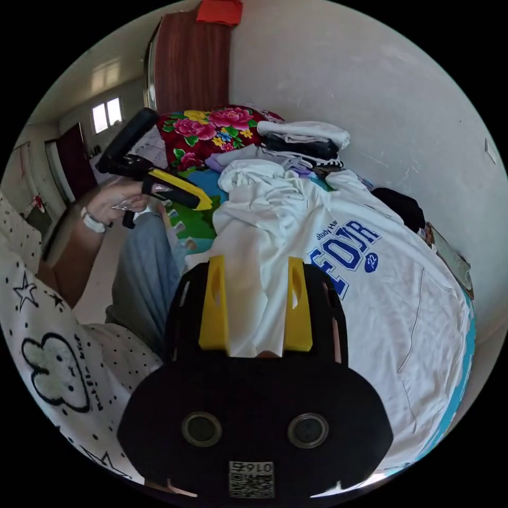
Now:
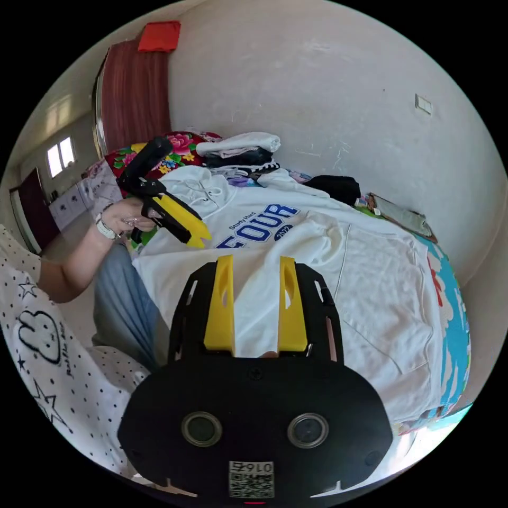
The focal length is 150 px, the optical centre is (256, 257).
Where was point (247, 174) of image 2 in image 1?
[312, 167]
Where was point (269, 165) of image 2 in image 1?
[334, 162]
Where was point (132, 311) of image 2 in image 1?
[156, 291]
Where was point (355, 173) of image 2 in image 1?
[419, 196]
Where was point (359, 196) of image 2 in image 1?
[422, 226]
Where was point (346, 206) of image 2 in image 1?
[410, 235]
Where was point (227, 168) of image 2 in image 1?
[289, 154]
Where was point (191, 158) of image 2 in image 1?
[249, 135]
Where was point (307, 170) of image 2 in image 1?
[370, 177]
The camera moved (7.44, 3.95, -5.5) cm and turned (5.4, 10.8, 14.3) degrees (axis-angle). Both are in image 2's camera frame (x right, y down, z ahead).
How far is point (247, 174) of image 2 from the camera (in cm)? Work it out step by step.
In image 1: (312, 167)
Lens distortion: too large to triangulate
Depth ≈ 66.0 cm
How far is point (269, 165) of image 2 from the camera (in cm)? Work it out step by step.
In image 1: (334, 162)
Lens distortion: too large to triangulate
Depth ≈ 77.6 cm
